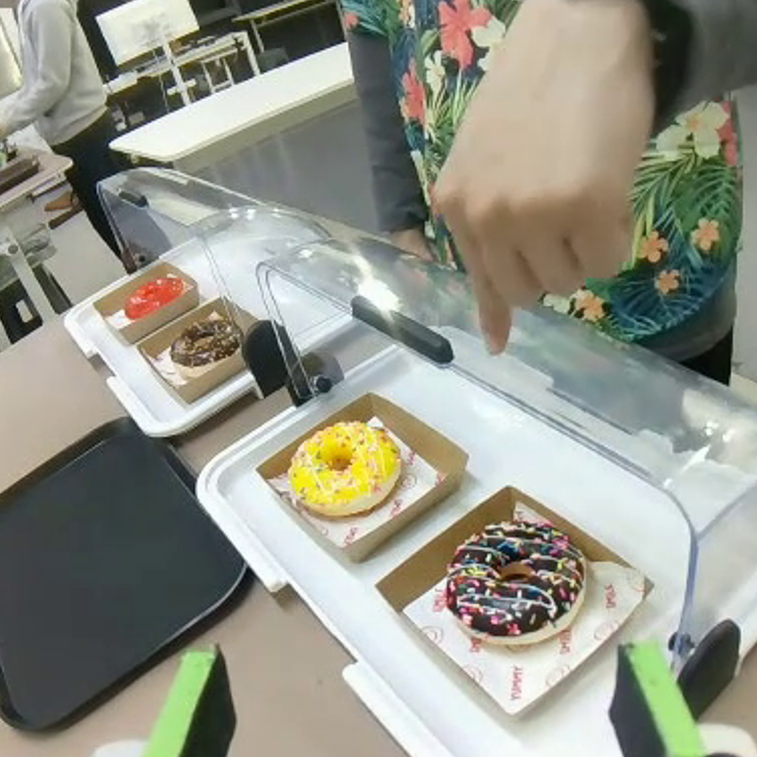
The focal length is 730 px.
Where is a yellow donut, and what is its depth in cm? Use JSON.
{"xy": [345, 472], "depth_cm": 58.9}
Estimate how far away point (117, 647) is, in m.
0.558
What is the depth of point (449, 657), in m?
0.469
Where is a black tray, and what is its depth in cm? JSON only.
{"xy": [95, 564], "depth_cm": 63.9}
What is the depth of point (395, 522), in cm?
55.2
